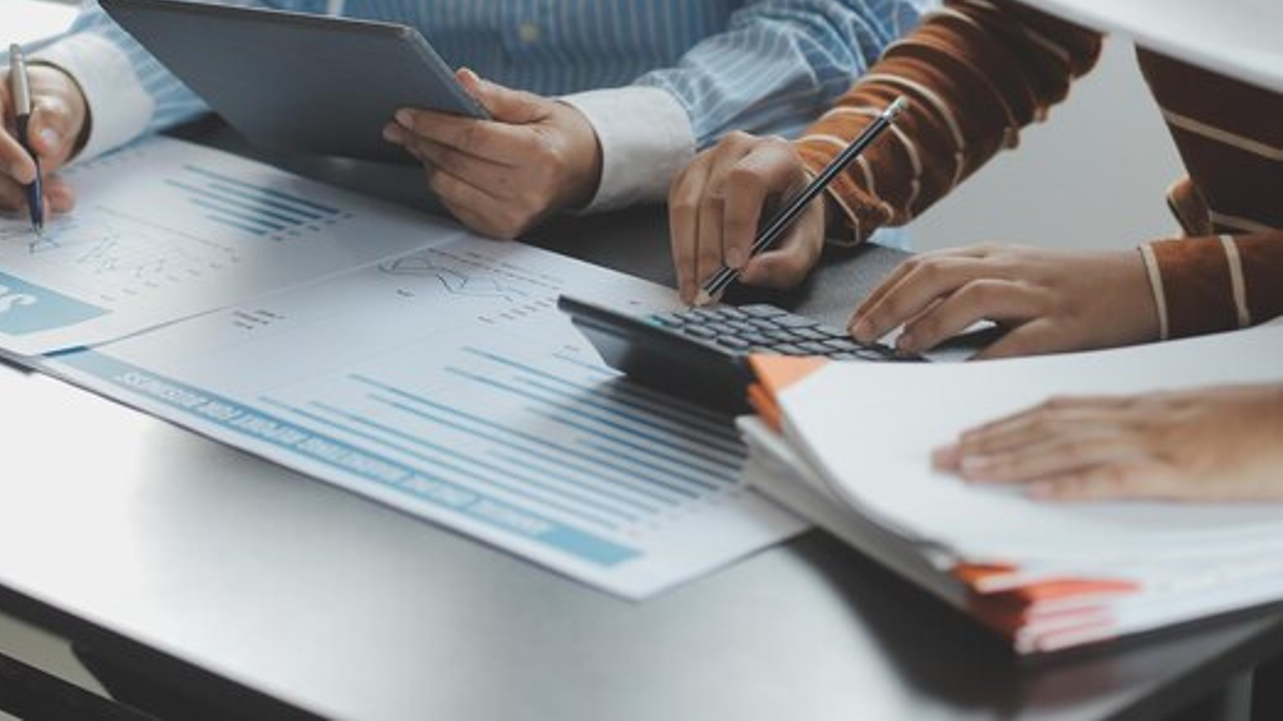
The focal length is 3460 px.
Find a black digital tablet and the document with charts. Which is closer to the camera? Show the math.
Black digital tablet: pixel (295, 72), depth: about 164.7 cm
Document with charts: pixel (464, 413), depth: about 143.2 cm
Comparison: 143.2 < 164.7
Closer: document with charts
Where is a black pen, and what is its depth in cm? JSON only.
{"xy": [800, 202], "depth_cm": 158.6}
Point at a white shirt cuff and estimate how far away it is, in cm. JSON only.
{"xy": [636, 143], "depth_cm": 171.7}
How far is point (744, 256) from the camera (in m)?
1.570
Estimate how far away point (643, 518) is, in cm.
134.6
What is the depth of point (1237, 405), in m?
1.324
